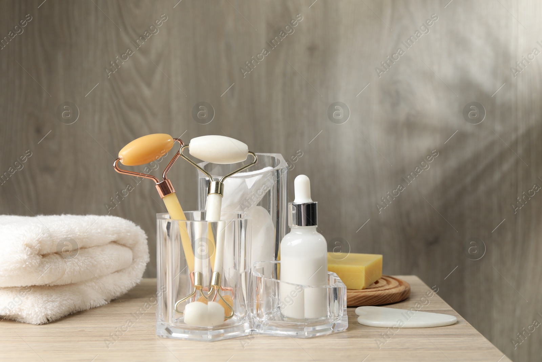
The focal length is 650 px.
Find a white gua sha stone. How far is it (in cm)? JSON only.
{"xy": [401, 318], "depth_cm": 47.3}
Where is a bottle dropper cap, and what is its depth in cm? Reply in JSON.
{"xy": [302, 204], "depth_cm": 44.2}
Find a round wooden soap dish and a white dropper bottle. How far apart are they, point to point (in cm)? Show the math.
Round wooden soap dish: pixel (379, 292), depth ~ 53.0 cm
White dropper bottle: pixel (303, 258), depth ~ 44.0 cm
Offset across the image ~ 7.7 cm
Depth offset = 53.0 - 44.0 = 9.0 cm
Distance = sqrt(offset across the image**2 + depth offset**2) = sqrt(7.7**2 + 9.0**2) = 11.8 cm
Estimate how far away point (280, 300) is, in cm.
44.4
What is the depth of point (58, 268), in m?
0.470
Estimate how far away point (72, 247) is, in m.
0.491
